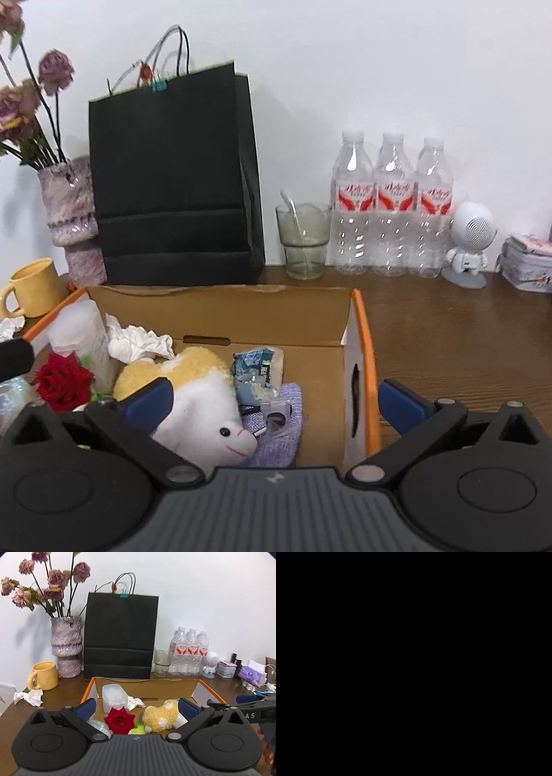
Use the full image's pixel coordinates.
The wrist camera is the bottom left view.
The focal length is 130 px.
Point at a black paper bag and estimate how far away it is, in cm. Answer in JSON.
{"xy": [120, 635], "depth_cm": 43.9}
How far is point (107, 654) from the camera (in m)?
0.45
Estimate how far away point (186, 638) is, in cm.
56.5
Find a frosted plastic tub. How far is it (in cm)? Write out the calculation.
Position in the image: (113, 697)
Edges: (102, 699), (128, 696)
Span in the image = √((128 - 102)² + (699 - 696)²) = 26 px
Actual span ≈ 5.3 cm
Distance = focal length · actual span / span in the image = 130 · 5.3 / 26 = 26.5 cm
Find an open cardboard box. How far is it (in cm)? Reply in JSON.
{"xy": [146, 685], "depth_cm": 37.2}
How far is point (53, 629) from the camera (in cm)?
38.4
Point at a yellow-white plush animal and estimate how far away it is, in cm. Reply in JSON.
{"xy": [161, 718], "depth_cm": 24.8}
